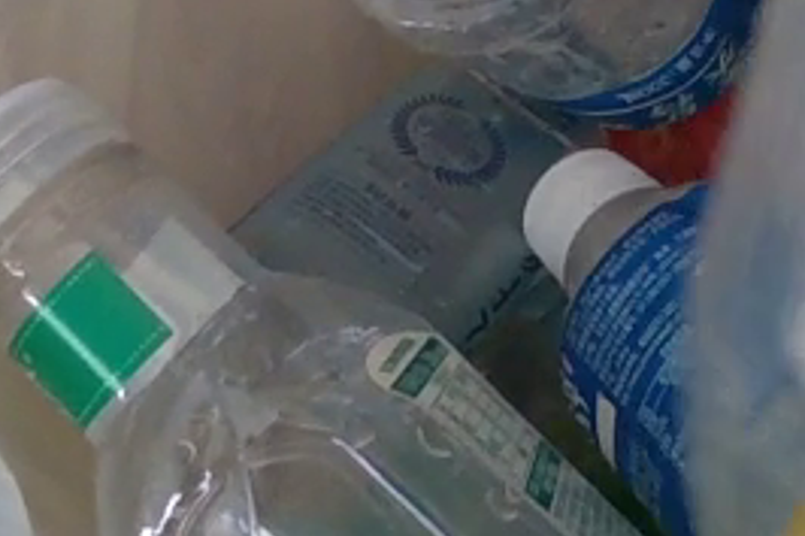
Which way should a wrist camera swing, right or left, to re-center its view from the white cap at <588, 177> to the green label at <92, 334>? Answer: left
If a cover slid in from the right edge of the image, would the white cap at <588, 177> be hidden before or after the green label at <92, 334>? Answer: before
